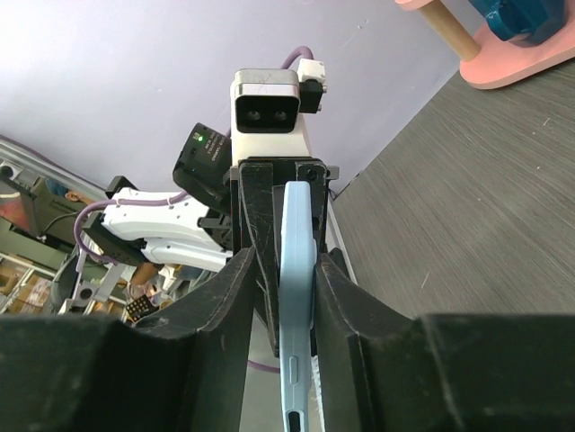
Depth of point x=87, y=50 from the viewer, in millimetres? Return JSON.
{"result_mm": 607}
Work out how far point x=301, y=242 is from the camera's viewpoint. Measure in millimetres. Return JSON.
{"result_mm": 132}
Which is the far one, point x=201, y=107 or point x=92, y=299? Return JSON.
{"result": "point x=92, y=299"}
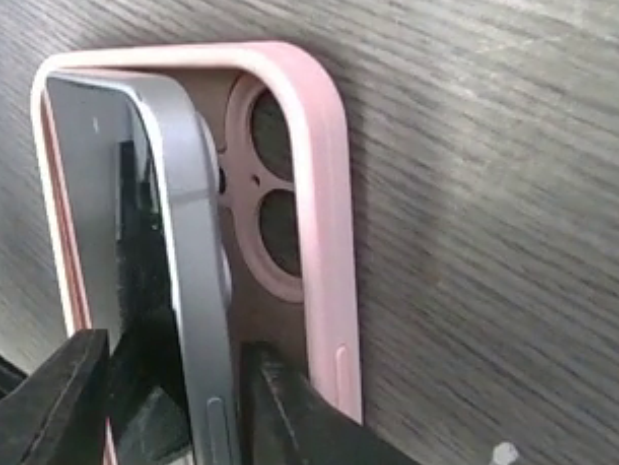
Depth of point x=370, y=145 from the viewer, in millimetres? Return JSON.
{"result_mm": 126}
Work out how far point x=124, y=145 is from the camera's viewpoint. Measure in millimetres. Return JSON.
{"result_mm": 149}
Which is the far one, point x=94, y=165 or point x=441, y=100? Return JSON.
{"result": "point x=94, y=165"}
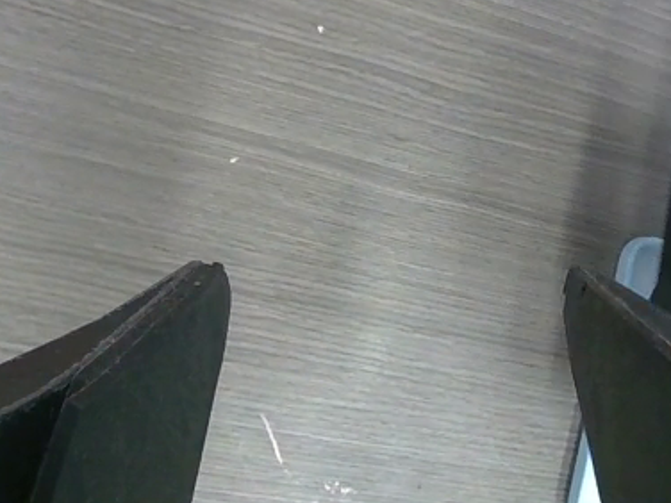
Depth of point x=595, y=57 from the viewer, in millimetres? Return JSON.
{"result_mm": 343}
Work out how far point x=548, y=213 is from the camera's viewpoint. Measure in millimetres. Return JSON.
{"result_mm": 341}
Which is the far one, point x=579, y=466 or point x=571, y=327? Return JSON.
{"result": "point x=579, y=466"}
